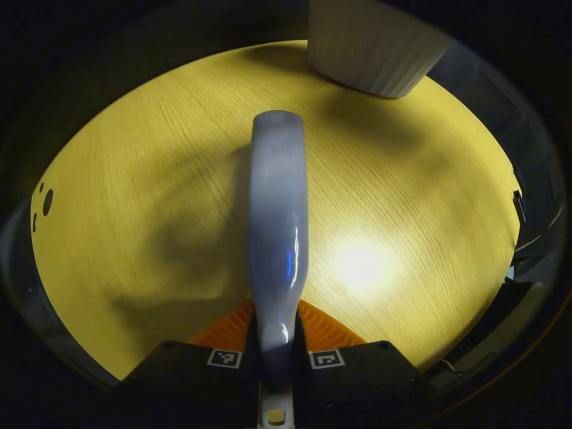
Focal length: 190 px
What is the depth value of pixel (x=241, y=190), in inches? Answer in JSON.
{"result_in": 6.2}
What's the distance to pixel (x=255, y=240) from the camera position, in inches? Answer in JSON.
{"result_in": 3.9}
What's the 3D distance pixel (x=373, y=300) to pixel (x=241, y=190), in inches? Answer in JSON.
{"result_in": 6.4}
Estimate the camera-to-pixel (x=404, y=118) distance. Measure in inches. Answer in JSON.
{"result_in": 8.3}
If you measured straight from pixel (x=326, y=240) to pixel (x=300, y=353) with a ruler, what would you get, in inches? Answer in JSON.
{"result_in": 4.1}
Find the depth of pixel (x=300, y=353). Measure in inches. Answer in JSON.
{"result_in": 2.7}
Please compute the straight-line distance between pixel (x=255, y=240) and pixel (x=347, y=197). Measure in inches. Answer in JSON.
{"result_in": 4.0}
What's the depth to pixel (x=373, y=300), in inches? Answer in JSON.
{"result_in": 5.7}
